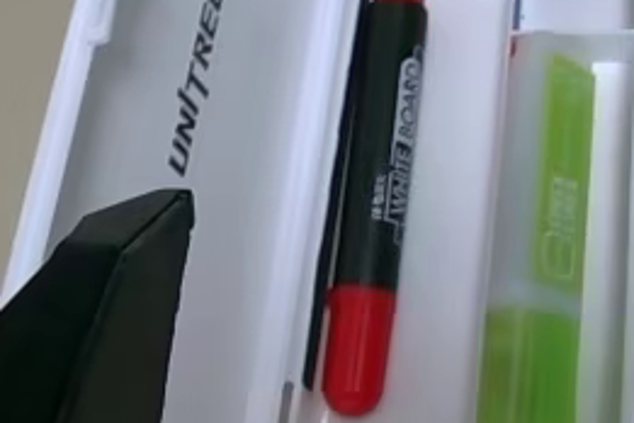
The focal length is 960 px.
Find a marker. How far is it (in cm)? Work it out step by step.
Position in the image: (389, 52)
Edges: (344, 197), (407, 204)
Size in pixels = √((407 - 344)² + (204 - 197)²) = 63 px
Actual size ≈ 1.8 cm
Distance = focal length · actual size / size in pixels = 960 · 1.8 / 63 = 27.4 cm
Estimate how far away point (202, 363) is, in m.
0.235
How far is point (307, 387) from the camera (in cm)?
25.6
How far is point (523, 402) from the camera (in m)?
0.234
